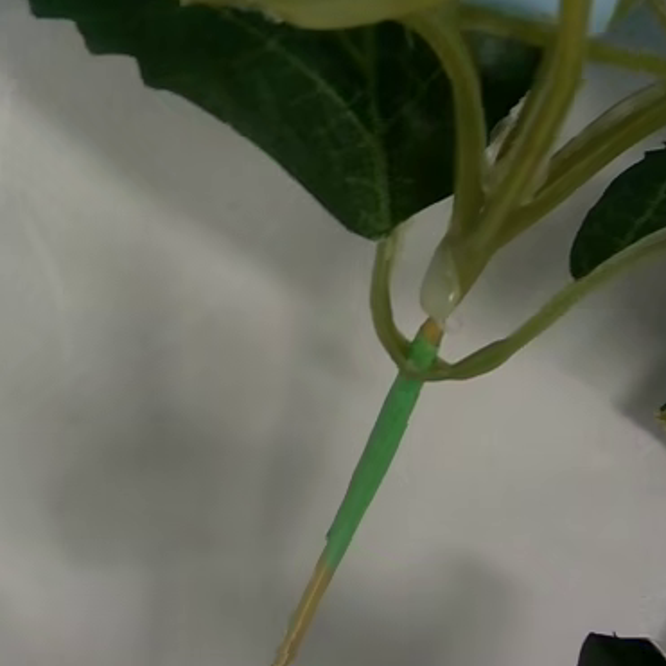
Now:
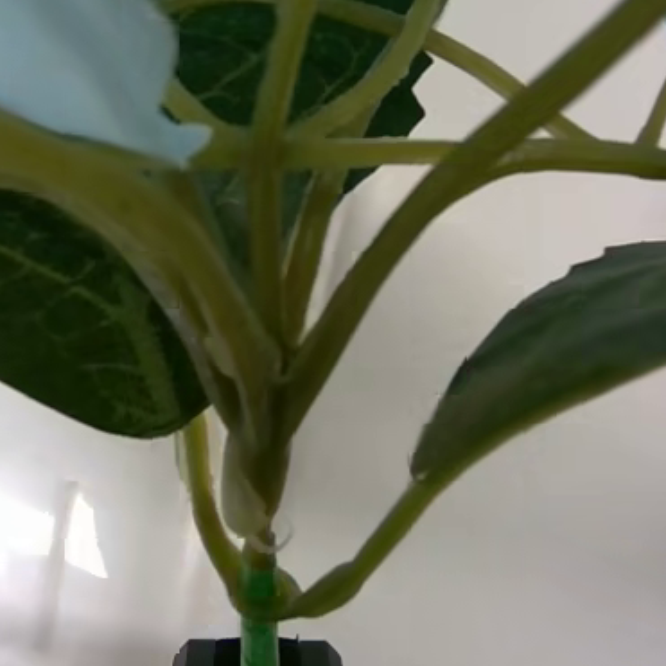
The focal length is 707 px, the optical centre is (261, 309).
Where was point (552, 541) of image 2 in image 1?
[26, 477]
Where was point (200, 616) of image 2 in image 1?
out of view
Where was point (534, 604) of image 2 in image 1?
out of view
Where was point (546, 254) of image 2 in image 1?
out of view
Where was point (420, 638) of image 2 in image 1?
out of view
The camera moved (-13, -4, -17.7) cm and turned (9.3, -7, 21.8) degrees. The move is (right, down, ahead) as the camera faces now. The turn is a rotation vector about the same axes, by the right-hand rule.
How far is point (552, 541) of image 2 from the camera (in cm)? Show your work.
Same point in image 1: (26, 477)
Lens distortion: small
Without the rotation = (26, 477) rotated by (-9.3, 7, -21.8) degrees = (208, 659)
Parallax in x = 208 - 552 = -344 px
Pixels from centre = 208 - 261 = -53 px
Depth = (focal length * move right - pixels from centre * move ahead) / parallax = (707 * (-13) - (-53) * (-17.7)) / (-344) = (-9191 - 938.1) / (-344) = -10129.1 / (-344) = 29.4 cm
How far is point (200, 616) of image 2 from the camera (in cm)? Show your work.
Same point in image 1: out of view, so can't triangulate
Estimated depth: about 27.5 cm
